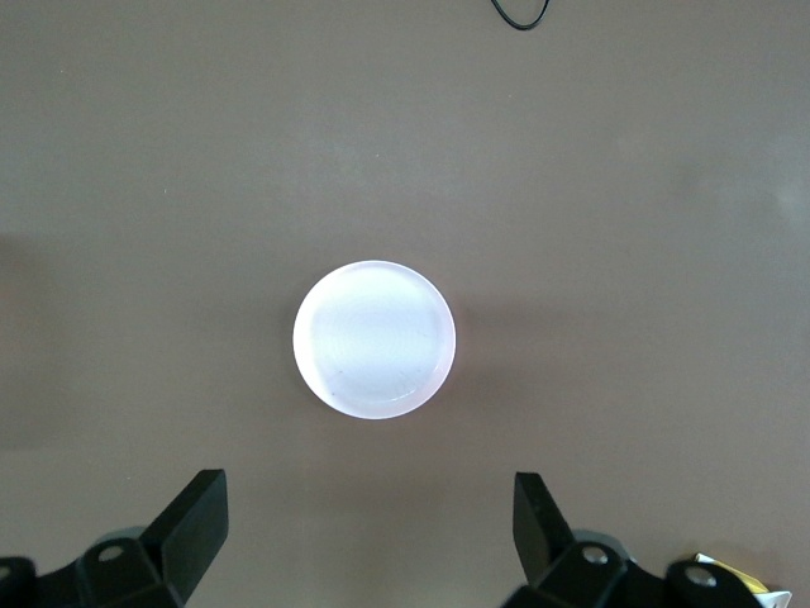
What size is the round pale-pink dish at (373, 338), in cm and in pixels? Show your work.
True size ≈ 18.4 cm
Edges: (292, 340), (454, 340)
Size in pixels = 454 - 292 = 162 px
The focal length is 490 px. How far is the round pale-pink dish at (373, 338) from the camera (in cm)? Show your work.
Depth = focal length * true size / size in pixels = 490 * 18.4 / 162 = 55.7 cm
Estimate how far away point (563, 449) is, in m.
0.598
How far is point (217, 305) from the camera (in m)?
0.564
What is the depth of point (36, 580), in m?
0.104
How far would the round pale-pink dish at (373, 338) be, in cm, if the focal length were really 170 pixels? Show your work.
Depth = focal length * true size / size in pixels = 170 * 18.4 / 162 = 19.3 cm
